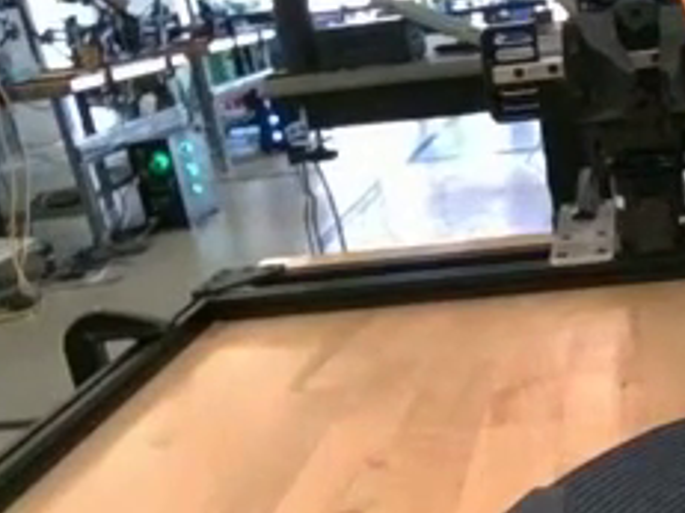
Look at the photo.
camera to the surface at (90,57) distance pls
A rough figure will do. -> 204 in.
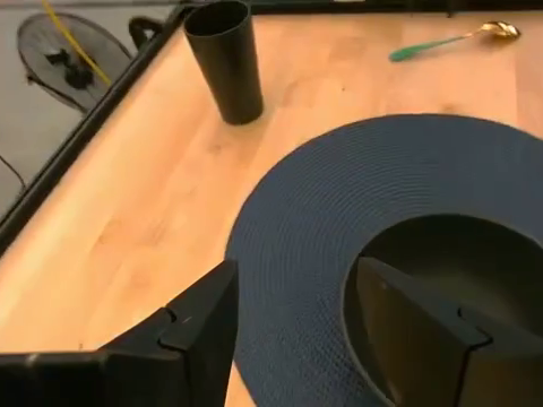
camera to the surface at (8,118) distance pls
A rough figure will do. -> 88 in.
